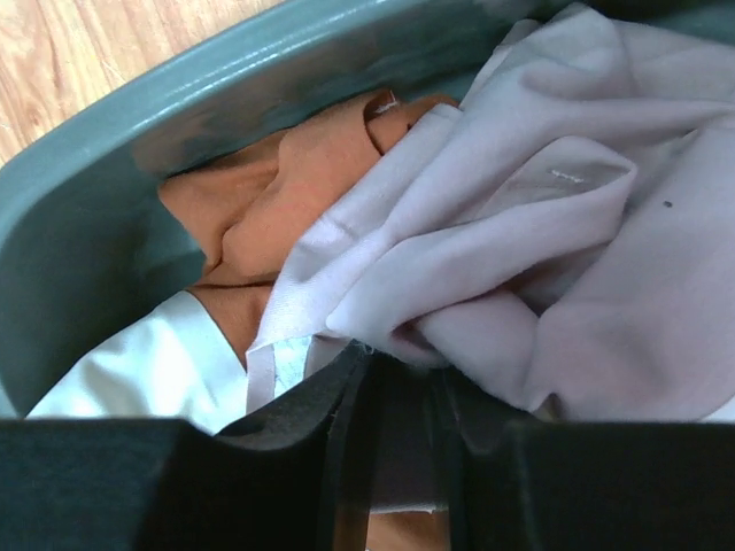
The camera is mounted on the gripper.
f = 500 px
<question>Must the jaws be moved left so they line up with the grey bin at x=36, y=264? Yes or no?</question>
<answer>yes</answer>
